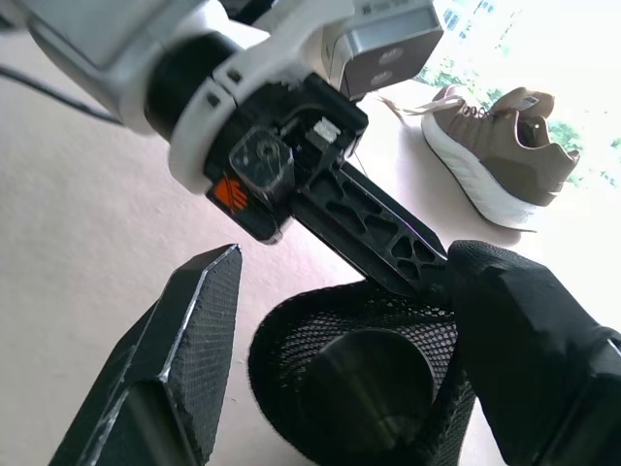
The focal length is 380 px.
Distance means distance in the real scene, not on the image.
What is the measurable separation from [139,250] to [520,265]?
0.665ft

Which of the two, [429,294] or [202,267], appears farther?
[429,294]

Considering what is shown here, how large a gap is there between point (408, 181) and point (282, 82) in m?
0.311

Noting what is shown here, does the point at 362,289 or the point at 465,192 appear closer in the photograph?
the point at 362,289

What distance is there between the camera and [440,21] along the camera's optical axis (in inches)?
5.15

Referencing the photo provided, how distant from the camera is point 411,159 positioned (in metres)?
0.452

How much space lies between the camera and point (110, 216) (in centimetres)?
22.9

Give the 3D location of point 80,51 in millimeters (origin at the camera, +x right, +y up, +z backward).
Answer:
(-68, 55, -115)

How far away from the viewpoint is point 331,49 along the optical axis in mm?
133

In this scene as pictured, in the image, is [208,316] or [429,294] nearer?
[208,316]

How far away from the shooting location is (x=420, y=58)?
146 millimetres

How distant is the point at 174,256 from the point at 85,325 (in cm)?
6.2

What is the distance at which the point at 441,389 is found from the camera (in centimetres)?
10.8

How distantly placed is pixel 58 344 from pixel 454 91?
0.495 m

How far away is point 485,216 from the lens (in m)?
0.407

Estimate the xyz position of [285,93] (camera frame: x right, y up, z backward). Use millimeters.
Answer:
(-6, 45, -124)

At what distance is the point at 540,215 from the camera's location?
1.285 ft
